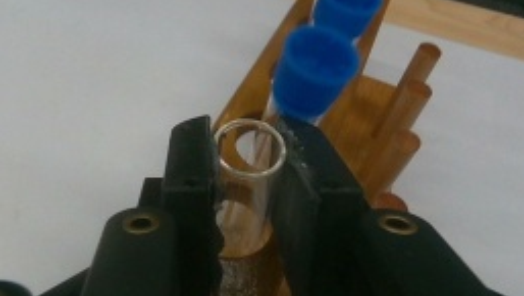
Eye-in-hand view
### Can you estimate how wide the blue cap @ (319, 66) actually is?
Around 1.2 centimeters.

